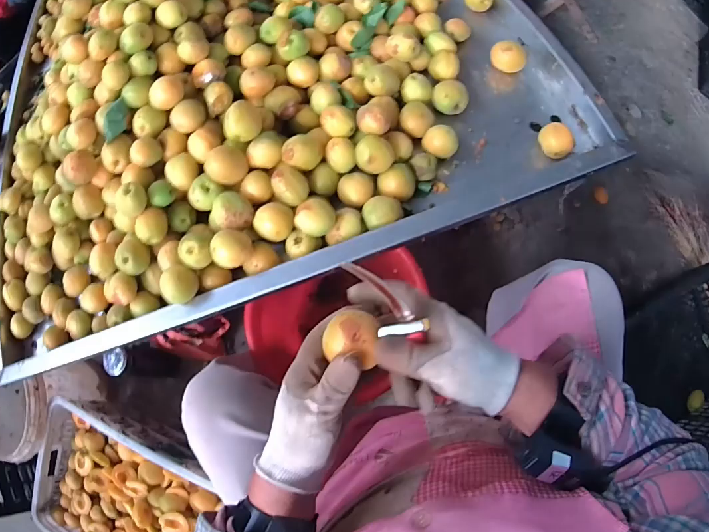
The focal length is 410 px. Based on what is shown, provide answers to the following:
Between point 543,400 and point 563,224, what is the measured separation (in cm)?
70.8

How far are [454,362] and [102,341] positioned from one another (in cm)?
45.6

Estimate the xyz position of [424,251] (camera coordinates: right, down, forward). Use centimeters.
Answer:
(14.7, -2.9, 85.5)

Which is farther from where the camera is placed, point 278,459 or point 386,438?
point 386,438

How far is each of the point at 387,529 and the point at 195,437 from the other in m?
0.269

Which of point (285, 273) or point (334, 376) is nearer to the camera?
point (334, 376)

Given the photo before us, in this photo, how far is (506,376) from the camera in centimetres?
28.6

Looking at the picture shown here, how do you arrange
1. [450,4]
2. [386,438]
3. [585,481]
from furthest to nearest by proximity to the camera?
[450,4] → [386,438] → [585,481]

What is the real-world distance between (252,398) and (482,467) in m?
0.265

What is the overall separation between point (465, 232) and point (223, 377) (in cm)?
60.4

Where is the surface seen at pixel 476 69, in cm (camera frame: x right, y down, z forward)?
(20.1, -30.1, 56.4)

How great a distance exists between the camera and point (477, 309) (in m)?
0.839

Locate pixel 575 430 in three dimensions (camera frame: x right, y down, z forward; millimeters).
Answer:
(187, 131, 280)

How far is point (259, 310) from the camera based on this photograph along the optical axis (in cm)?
68.4

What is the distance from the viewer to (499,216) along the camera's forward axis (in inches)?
35.18

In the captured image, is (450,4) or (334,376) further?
(450,4)

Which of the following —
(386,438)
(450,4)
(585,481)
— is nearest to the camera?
(585,481)

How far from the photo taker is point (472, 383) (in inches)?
11.37

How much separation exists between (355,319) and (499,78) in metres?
0.469

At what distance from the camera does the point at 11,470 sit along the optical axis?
79.9cm

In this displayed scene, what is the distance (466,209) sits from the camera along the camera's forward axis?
0.459 metres

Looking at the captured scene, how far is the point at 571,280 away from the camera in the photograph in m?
0.429

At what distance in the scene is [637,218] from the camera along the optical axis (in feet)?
2.765
